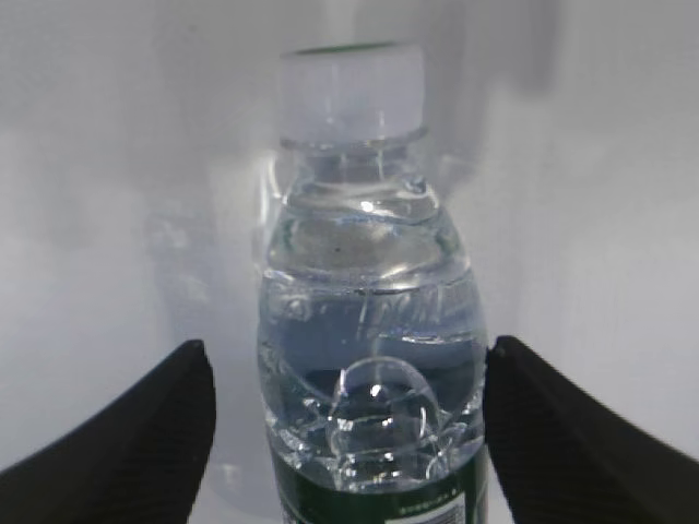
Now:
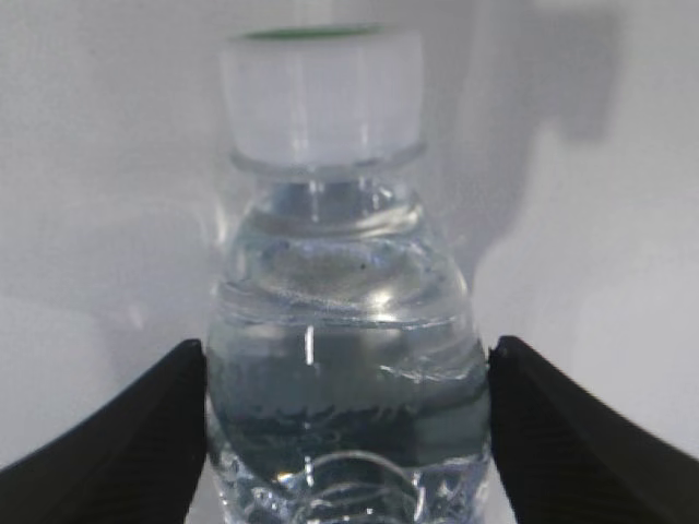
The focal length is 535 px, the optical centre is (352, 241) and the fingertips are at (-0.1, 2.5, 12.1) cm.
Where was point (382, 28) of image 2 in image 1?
[395, 43]
